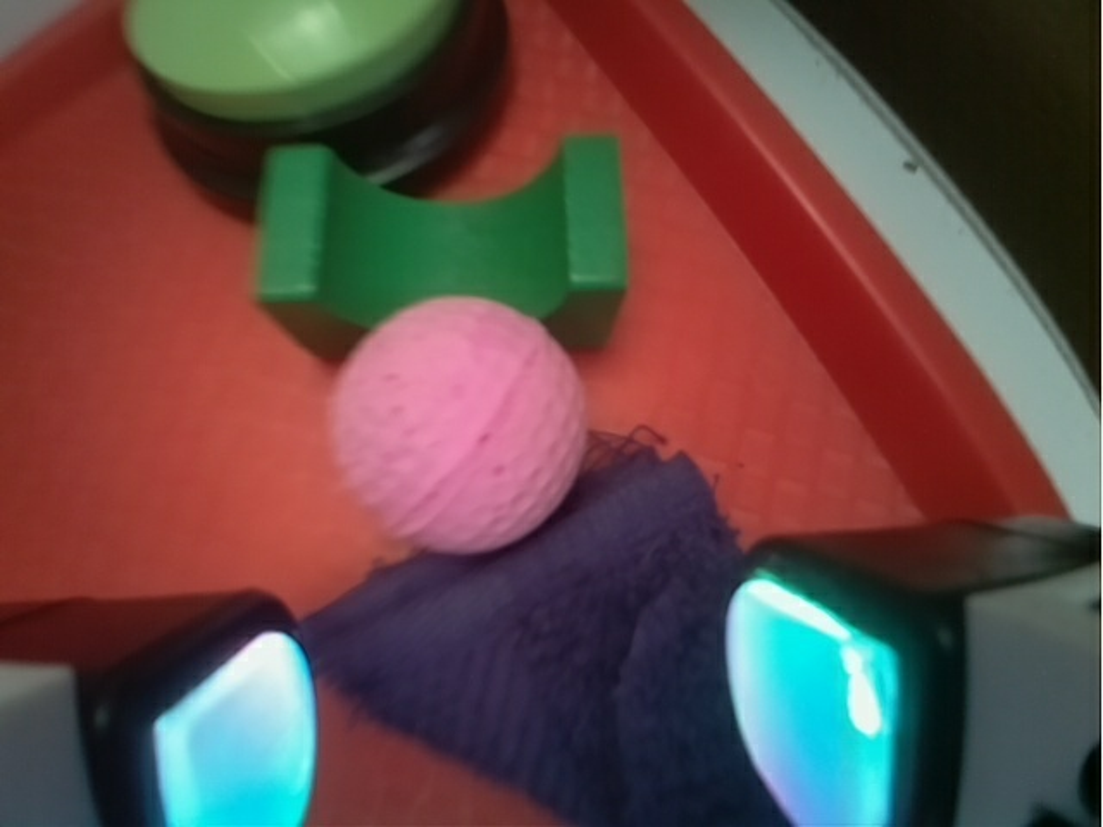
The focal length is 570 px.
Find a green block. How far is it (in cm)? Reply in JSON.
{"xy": [454, 240], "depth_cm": 11.3}
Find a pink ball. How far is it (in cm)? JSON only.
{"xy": [457, 424], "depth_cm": 8.3}
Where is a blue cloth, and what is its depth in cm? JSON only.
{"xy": [554, 655], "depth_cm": 9.0}
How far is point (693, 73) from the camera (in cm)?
11.6
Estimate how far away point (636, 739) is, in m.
0.085
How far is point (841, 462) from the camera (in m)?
0.113
